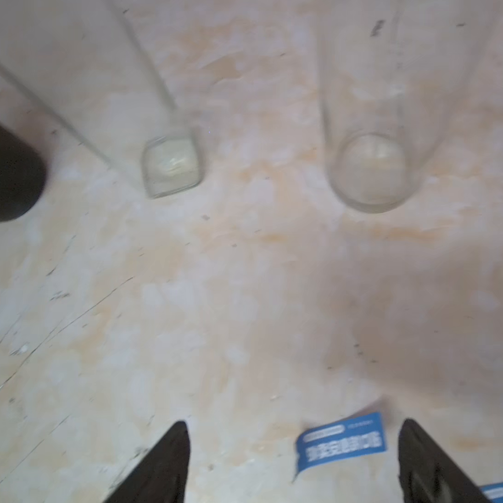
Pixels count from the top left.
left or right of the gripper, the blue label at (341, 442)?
right
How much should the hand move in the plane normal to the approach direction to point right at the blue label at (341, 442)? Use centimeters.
3.2cm right, 9.6cm down
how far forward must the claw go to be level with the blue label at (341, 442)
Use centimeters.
6.9cm
